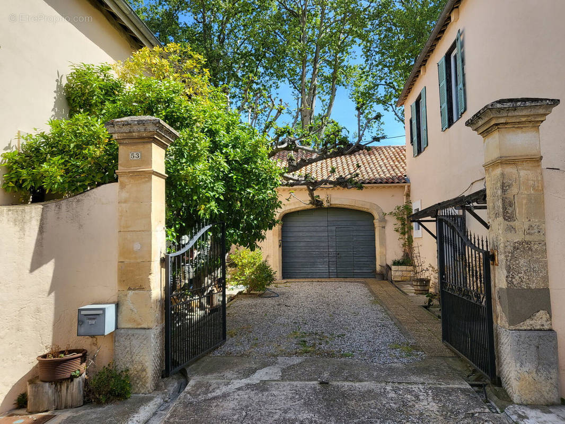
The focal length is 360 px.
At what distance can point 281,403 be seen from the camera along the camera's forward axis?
350cm

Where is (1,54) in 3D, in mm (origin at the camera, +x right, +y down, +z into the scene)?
(-3858, -2163, 4988)

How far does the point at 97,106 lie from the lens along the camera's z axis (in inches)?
236

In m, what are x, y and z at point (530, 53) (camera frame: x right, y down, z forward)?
(3.59, -2.29, 5.27)

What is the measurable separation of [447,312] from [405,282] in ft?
22.8

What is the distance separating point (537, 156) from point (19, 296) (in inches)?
210

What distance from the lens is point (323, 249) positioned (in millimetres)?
13531

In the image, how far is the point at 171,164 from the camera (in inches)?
194

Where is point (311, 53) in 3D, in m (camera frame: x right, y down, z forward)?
(1.36, -7.33, 16.80)

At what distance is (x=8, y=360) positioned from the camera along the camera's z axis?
12.2ft

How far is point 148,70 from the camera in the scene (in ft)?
23.1

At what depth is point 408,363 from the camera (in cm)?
449

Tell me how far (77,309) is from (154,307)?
843 millimetres

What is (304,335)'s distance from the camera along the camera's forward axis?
596 cm

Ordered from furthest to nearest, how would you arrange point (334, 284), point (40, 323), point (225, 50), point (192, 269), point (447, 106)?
point (225, 50) → point (334, 284) → point (447, 106) → point (192, 269) → point (40, 323)

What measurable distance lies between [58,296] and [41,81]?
148 inches

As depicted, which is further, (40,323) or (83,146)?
(83,146)

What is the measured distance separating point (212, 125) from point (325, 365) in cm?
392

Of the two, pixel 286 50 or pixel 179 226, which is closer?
pixel 179 226

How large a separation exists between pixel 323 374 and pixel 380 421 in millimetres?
1072

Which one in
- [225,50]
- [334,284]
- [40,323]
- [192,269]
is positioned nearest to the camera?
[40,323]

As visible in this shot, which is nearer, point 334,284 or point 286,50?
point 334,284

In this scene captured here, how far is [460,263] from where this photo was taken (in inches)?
186
